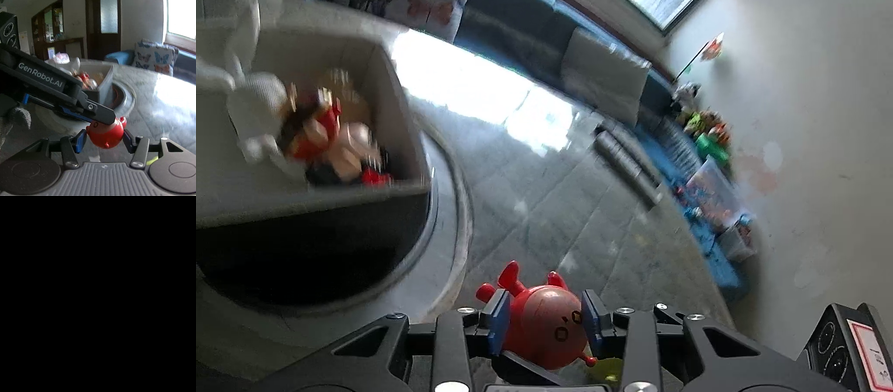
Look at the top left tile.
- Can you tell how far the surface at (x=175, y=146) is from the camera?
(A) 10.9cm
(B) 6.6cm
(C) 29.9cm
(D) 18.1cm
- B
- the depth at the surface at (x=89, y=47)?
(A) 241.6cm
(B) 137.1cm
(C) 425.9cm
- A
- whether the surface at (x=191, y=59) is farther from the viewer than the surface at (x=96, y=108)
(A) Yes
(B) No
- A
- Could you estimate how far the surface at (x=124, y=71) is from the camera?
(A) 27.0cm
(B) 98.6cm
(C) 51.6cm
- C
- Give me the depth of the surface at (x=88, y=27).
(A) 349.8cm
(B) 215.3cm
- B
